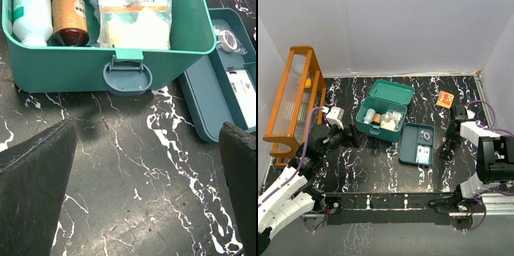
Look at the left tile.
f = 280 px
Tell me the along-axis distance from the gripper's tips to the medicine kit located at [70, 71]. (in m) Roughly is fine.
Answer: 0.12 meters.
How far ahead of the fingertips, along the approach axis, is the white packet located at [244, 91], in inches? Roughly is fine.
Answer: 9 inches.
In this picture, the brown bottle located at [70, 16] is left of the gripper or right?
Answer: Left.
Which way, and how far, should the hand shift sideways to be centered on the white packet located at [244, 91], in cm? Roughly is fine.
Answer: 16 centimeters to the right.
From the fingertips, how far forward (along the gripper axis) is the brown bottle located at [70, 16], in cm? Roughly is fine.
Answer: 21 centimeters.
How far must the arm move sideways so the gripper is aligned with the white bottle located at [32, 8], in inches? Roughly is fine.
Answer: 5 inches to the left.
